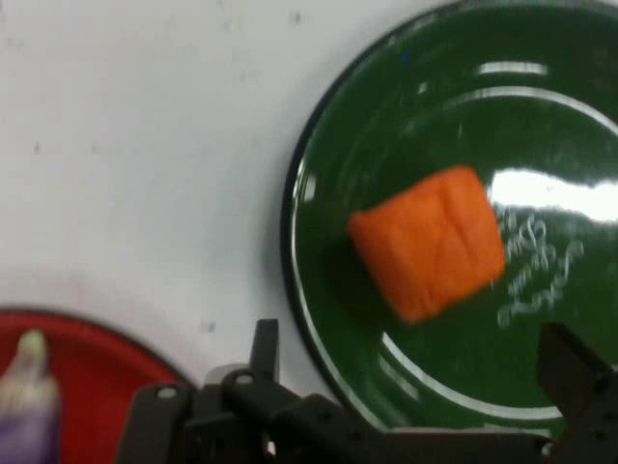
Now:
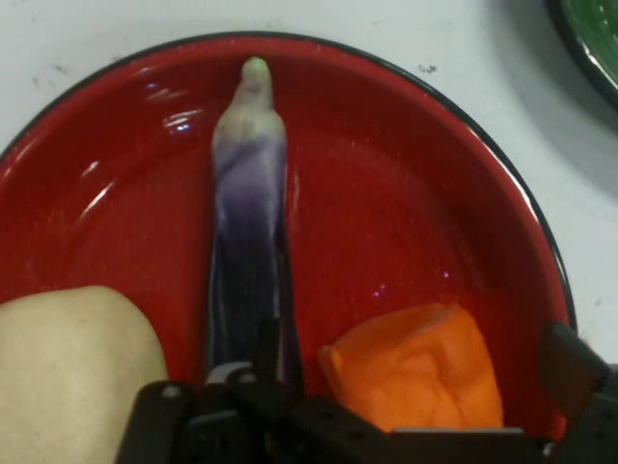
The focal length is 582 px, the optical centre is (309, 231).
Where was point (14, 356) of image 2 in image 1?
out of view
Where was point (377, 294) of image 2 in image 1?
out of view
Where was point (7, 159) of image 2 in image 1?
out of view
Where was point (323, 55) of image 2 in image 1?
[89, 338]
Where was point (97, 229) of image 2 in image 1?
out of view
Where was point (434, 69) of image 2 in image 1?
[212, 326]
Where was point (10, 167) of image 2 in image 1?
out of view
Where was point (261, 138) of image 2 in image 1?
[25, 414]
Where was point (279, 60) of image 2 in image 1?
[53, 337]
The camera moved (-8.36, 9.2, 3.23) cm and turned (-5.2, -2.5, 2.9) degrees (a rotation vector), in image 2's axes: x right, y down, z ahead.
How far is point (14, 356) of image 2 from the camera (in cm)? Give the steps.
Same point in image 1: out of view, so can't triangulate
Estimated depth ~ 18.5 cm
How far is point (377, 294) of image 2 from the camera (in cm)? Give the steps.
Same point in image 1: out of view, so can't triangulate
Estimated depth ~ 24.1 cm
